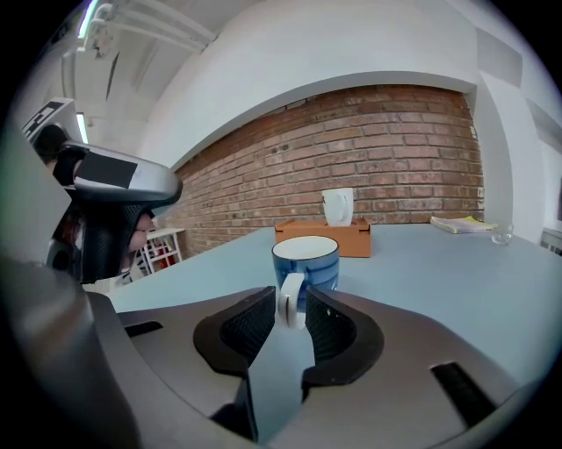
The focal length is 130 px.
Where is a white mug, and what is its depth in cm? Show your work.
Location: (338, 206)
Edges: (338, 188), (338, 226)
Size in the image = 226 - 188 = 38 px
Real size ≈ 8.7 cm
Distance = focal length · real size / size in the image = 130 · 8.7 / 38 = 29.8 cm
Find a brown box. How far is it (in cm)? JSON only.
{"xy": [355, 240], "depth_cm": 27.0}
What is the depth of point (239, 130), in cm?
76.4
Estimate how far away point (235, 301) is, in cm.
7.9
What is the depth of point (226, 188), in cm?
90.7
